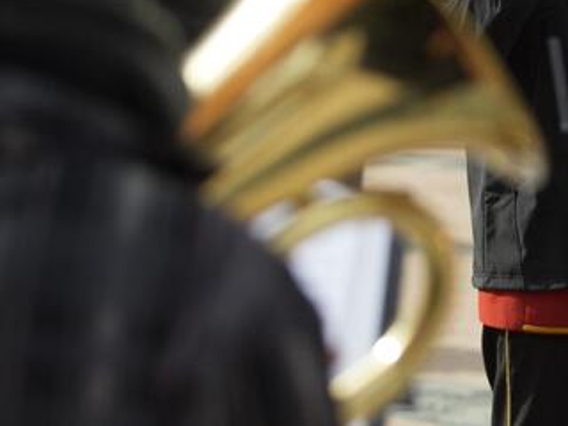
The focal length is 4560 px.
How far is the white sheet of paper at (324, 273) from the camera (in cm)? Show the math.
Edge pixels: (277, 206), (359, 359)
True size: about 16.8 cm
Size in pixels = sqrt((359 - 277)^2 + (359 - 206)^2) = 174 px
Distance from the camera = focal length * true size / size in pixels = 4560 * 16.8 / 174 = 440.3 cm
